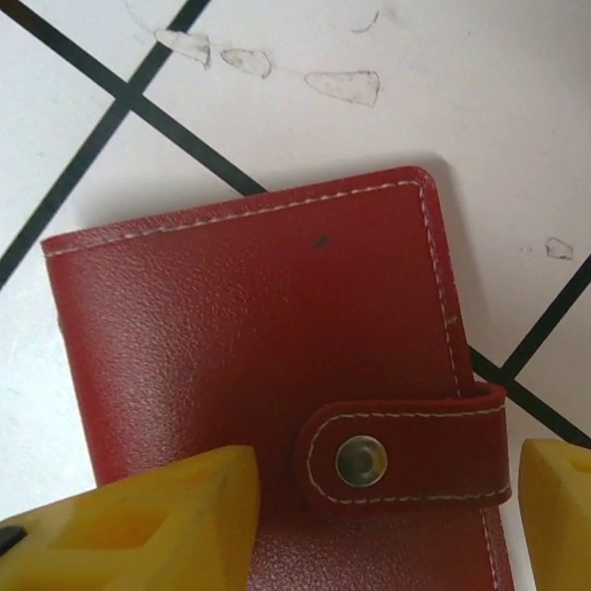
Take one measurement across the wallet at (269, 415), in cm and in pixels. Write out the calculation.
Real size ≈ 7.5 cm
Opposite edges: (90, 451), (473, 375)
Apparent size = √((473 − 90)² + (451 − 375)²) = 390 px
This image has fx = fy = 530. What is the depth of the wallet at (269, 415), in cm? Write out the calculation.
Depth = focal length × real size / apparent size = 530 × 7.5 / 390 = 10.2 cm
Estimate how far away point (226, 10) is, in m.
0.109
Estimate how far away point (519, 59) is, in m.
0.111
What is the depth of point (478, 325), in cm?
11.5
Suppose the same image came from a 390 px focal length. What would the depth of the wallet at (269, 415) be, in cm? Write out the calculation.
Depth = focal length × real size / apparent size = 390 × 7.5 / 390 = 7.5 cm
